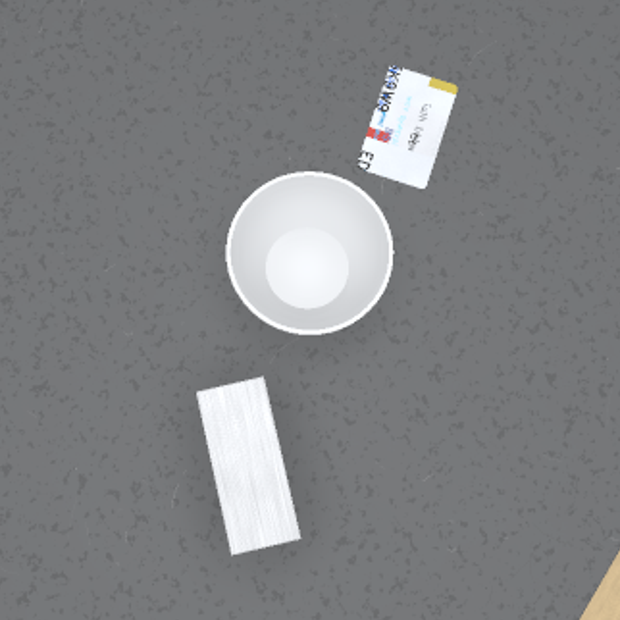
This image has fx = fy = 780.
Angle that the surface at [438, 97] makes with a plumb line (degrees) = 90
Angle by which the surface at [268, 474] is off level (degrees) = 0
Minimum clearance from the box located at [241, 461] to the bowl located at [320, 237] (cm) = 3.4
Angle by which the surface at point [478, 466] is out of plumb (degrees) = 90
